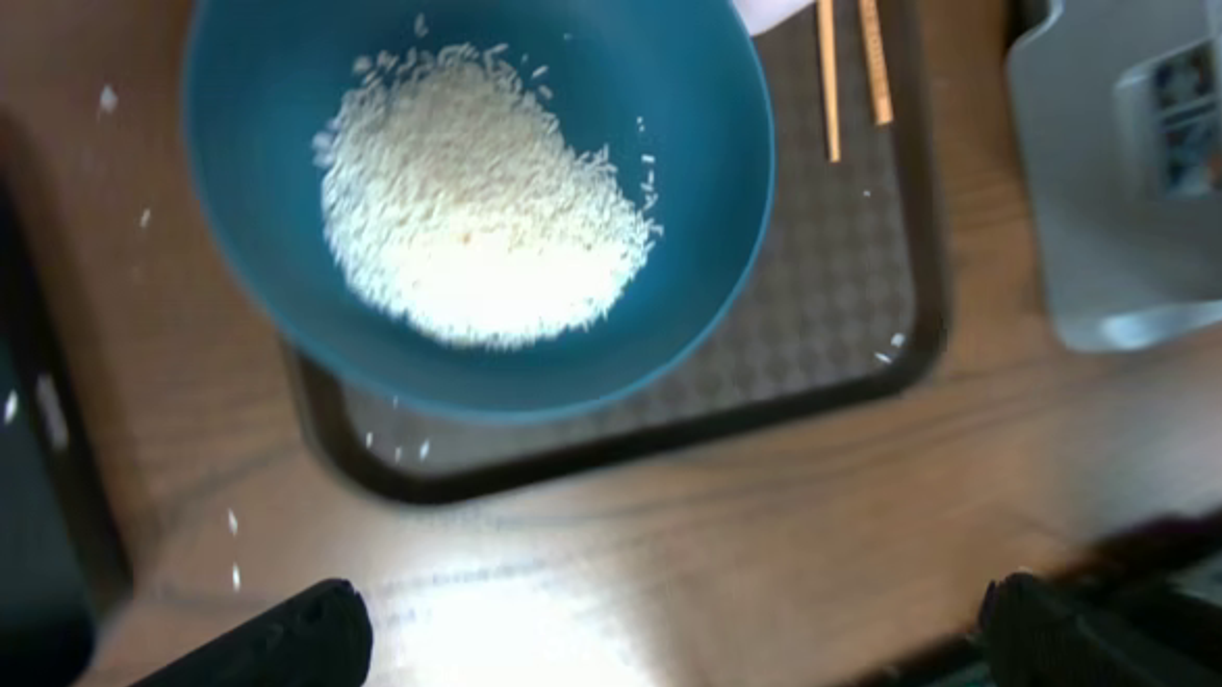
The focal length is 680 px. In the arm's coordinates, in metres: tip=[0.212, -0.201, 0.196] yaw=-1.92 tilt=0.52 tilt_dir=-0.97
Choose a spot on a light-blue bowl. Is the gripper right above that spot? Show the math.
Light-blue bowl: at (650, 59)
Where the gripper would land: (516, 437)
Error right in the picture ≈ 0.053 m
Error up in the picture ≈ 0.160 m
Picture right, in the arm's axes = (cos(yaw), sin(yaw)) = (cos(-1.92), sin(-1.92)) = (-0.342, -0.940)
Picture up, in the arm's axes = (-sin(yaw), cos(yaw)) = (0.940, -0.342)
Move = error right × picture right + error up × picture up = 0.053 × (-0.342, -0.940) + 0.160 × (0.940, -0.342) = (0.132, -0.105) m
Goal = tip + move = (0.212, -0.201) + (0.132, -0.105) = (0.344, -0.306) m
Distance to move = √(0.132² + (-0.105)²) = 0.169 m
Lined up (within 0.02 m)? 0.169 ≥ 0.02, so no
